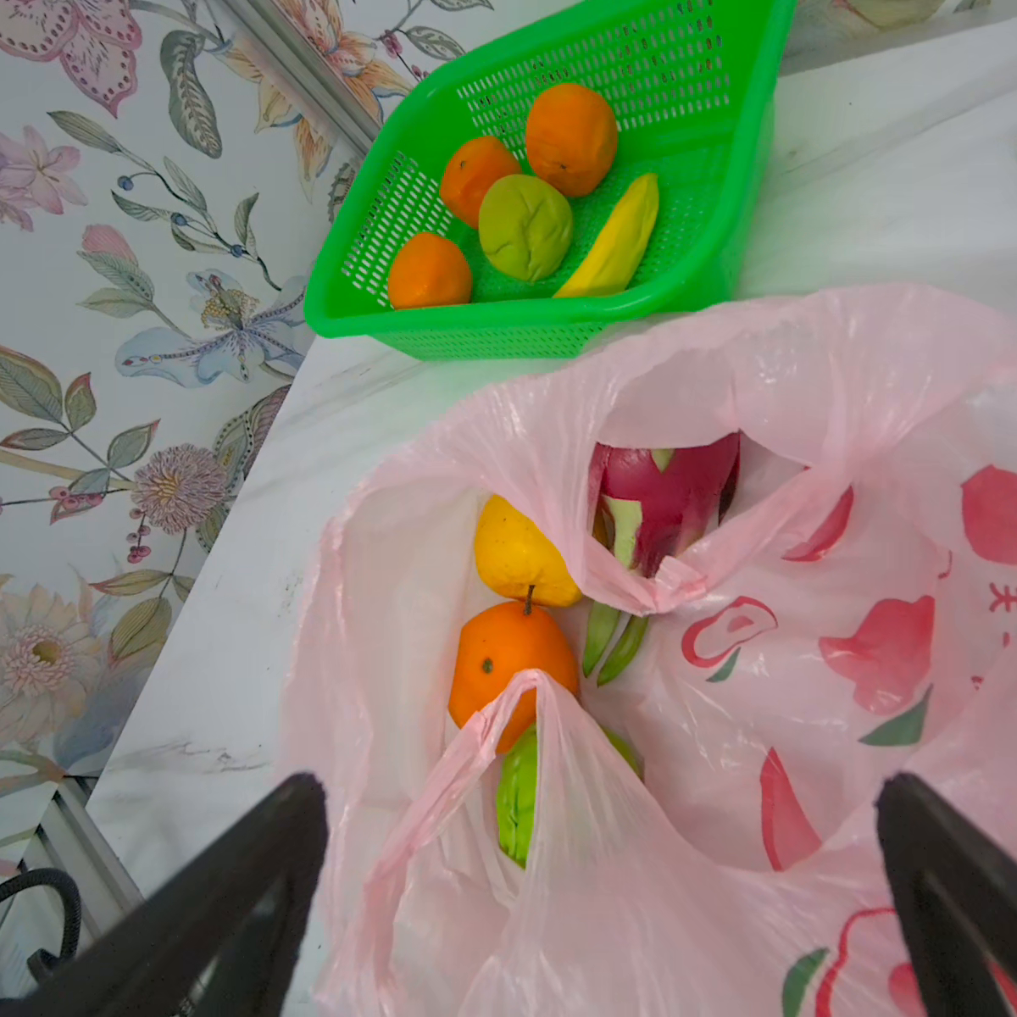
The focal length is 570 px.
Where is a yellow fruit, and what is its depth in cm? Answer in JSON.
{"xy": [514, 549], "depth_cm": 30.3}
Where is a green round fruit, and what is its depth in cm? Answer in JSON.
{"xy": [525, 225], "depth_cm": 43.3}
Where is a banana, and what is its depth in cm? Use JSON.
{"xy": [616, 238], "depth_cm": 40.2}
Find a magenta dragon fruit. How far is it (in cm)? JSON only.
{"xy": [669, 492], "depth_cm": 28.0}
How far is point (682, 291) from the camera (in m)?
0.284
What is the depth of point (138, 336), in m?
0.572
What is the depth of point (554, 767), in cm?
21.2
